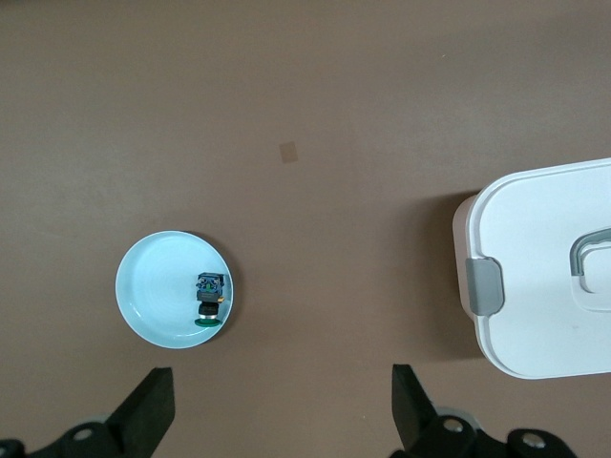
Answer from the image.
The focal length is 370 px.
Measure the width of the light blue plate from the image.
about 184 millimetres

